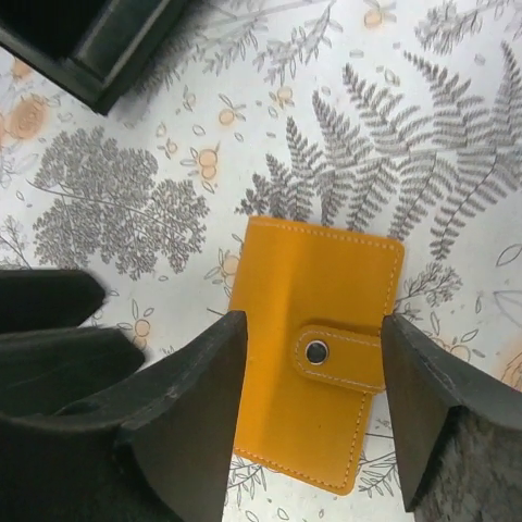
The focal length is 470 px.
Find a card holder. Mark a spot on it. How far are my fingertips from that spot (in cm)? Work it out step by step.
Where the fingertips would meet: pixel (312, 324), depth ≈ 14.9 cm
Card holder: pixel (315, 283), depth ≈ 19.9 cm
Forward = object depth - fingertip depth = 19.9 - 14.9 = 5.0 cm
Right of the fingertips ≈ 0.1 cm
Down from the fingertips ≈ -1.1 cm
Distance = sqrt(forward^2 + right^2 + down^2) = sqrt(5.0^2 + 0.1^2 + (-1.1)^2) = 5.1 cm
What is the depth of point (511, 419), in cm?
6.8
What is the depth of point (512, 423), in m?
0.063
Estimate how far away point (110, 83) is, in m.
0.235
